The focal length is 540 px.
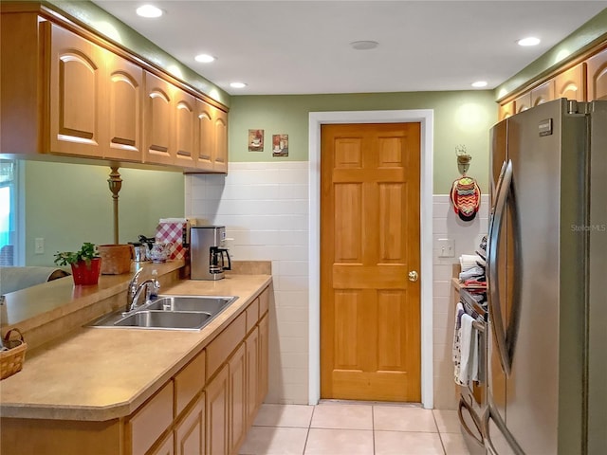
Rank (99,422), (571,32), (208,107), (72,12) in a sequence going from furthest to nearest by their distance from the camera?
(208,107) > (571,32) > (72,12) > (99,422)

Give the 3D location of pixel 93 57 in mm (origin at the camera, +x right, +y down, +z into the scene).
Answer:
(-808, -655, 2074)

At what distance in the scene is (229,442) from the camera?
2.67 meters

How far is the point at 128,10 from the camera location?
2162mm

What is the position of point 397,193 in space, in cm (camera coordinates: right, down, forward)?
(68, -24, 391)

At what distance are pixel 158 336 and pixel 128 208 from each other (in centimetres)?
203

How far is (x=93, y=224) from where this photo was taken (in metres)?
4.05

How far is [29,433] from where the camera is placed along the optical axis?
5.03 ft

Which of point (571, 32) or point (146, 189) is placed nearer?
point (571, 32)

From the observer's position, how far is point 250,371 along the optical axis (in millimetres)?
3215

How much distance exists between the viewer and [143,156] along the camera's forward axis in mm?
2523

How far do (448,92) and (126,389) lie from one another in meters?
3.02

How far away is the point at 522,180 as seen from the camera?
74.6 inches

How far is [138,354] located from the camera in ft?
6.47

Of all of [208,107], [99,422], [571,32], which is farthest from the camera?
[208,107]

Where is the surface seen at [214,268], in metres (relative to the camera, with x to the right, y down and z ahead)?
(-0.60, 0.28, 3.67)

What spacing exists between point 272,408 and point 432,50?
2.64 meters

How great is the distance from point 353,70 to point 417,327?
1.90m

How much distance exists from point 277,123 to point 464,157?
4.39 feet

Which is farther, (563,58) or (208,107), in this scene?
(208,107)

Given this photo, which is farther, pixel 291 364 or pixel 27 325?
pixel 291 364

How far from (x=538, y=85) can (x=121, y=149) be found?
2.17 metres

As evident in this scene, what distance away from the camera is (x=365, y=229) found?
3947 millimetres
